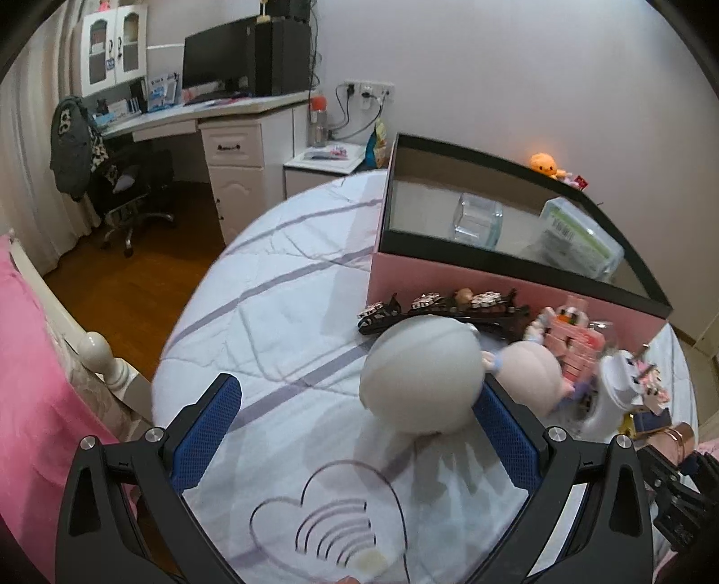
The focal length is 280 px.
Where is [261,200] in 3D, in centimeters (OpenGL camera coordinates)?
(-37.4, 39.1, -104.2)

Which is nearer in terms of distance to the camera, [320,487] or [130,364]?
[320,487]

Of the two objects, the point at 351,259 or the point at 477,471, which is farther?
the point at 351,259

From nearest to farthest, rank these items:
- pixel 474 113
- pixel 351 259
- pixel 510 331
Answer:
pixel 510 331, pixel 351 259, pixel 474 113

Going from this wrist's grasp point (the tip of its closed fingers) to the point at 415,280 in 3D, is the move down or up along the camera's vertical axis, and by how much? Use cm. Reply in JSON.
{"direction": "up", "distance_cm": 4.3}

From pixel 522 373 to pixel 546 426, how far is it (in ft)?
0.186

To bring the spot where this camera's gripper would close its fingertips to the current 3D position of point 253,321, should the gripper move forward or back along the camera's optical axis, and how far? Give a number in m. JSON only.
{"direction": "forward", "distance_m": 0.024}

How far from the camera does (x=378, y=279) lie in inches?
5.95

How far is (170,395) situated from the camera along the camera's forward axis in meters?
0.118

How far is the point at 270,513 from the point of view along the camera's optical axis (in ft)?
0.279

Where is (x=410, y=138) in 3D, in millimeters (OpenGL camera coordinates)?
(71, 194, -297)

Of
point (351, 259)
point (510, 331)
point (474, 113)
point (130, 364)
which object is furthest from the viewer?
point (474, 113)

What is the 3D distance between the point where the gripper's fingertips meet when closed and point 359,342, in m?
0.023

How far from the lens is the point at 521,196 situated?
30.5cm

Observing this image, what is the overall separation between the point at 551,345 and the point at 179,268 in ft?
4.787

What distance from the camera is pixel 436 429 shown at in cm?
9.1

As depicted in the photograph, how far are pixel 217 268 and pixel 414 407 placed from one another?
0.170 meters

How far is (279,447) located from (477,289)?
12.6 centimetres

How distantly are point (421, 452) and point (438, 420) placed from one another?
0.036 meters

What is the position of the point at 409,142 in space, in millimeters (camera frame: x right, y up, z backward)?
(70, 189, -300)

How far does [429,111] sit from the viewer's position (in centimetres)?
104.7

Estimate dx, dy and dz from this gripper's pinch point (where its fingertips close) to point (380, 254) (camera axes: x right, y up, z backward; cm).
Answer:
(1.4, 5.6, -1.1)

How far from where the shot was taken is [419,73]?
0.926 m

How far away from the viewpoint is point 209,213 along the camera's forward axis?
1547 millimetres

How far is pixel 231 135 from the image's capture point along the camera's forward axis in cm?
84.2

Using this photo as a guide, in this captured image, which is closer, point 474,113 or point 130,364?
point 130,364

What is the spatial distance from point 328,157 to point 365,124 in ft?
1.002
